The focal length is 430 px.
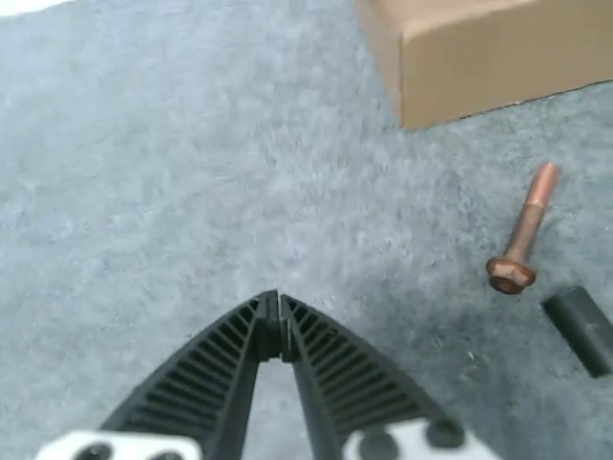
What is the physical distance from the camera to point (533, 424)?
175 mm

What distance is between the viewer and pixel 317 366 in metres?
0.097

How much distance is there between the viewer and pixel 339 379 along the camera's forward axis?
9.4 cm

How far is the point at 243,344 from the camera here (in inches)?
4.22

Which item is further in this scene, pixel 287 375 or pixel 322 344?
pixel 287 375

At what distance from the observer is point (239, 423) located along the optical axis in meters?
0.096

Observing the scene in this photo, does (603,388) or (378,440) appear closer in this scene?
(378,440)

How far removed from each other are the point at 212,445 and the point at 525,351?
157mm

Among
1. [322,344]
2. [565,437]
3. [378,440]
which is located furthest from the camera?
[565,437]

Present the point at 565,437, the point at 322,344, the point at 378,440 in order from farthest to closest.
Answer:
the point at 565,437
the point at 322,344
the point at 378,440

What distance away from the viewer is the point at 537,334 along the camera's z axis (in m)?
0.189

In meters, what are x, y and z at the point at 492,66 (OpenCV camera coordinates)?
(0.099, -0.080, 0.222)

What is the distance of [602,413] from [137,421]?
0.182 metres

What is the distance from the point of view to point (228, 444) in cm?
8.5

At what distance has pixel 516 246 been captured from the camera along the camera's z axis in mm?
187

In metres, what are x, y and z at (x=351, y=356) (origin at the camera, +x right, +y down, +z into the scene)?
(0.012, 0.030, 0.100)

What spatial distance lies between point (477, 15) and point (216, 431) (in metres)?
0.209

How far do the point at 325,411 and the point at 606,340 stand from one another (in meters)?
0.142

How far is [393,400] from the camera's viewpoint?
8.6cm

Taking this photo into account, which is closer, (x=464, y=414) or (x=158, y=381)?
(x=158, y=381)

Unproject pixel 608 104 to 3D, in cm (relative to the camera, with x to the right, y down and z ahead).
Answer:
(16.4, -6.3, 22.9)

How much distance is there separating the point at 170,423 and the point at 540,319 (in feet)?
0.557
